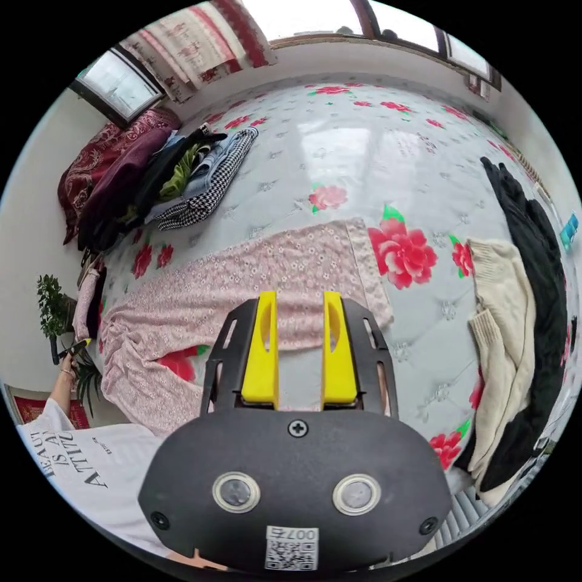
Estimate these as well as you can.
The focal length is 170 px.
- distance from camera to pixel (194, 368): 0.297 m.
- closer: pixel (416, 280) or pixel (222, 193): Pixel (416, 280).
- nearest pick (pixel (397, 265), pixel (265, 188)): Pixel (397, 265).
- closest to lens, pixel (412, 335) or pixel (170, 261): Pixel (412, 335).
